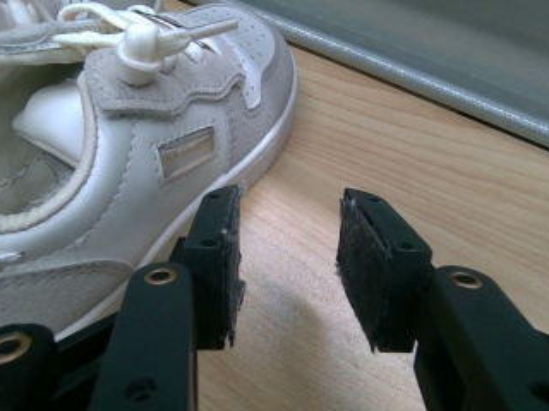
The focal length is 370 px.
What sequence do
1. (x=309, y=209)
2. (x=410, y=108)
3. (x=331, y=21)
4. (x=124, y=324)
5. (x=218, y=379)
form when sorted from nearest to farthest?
(x=124, y=324) < (x=218, y=379) < (x=309, y=209) < (x=410, y=108) < (x=331, y=21)

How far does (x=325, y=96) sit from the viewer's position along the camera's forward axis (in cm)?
18.1

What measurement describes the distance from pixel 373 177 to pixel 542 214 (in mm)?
69

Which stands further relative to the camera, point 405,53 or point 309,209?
point 405,53

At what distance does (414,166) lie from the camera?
0.162 m

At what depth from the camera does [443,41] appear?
0.695 feet

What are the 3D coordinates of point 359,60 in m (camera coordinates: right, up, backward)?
(0.043, 0.074, -0.190)

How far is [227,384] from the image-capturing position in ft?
0.365

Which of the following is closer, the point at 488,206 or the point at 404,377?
the point at 404,377

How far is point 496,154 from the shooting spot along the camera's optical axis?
0.170 meters

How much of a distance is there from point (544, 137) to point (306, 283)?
0.131 metres

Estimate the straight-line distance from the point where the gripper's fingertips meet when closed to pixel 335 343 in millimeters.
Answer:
41

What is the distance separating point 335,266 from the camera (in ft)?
0.437

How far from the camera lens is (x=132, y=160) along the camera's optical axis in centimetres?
9.5

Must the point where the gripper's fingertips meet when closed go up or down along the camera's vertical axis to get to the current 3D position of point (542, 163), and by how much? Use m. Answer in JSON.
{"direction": "up", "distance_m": 0.025}

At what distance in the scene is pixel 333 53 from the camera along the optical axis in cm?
19.4

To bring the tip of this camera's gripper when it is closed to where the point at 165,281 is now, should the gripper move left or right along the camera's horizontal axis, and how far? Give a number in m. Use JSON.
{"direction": "left", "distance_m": 0.025}

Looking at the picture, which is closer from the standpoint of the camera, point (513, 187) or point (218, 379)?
point (218, 379)

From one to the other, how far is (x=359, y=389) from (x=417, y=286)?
57 mm

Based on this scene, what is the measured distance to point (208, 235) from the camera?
7.9 cm

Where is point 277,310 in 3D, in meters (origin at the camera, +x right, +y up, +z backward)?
(0.001, -0.035, -0.123)

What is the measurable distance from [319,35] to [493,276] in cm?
14.2

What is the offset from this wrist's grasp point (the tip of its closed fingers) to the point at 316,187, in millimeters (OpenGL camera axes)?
(12, 14, -39)

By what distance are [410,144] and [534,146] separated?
59mm

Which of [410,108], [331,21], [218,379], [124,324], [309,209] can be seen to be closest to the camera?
[124,324]

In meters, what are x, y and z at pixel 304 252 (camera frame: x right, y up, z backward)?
(0.011, -0.017, -0.135)

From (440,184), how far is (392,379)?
8.3 cm
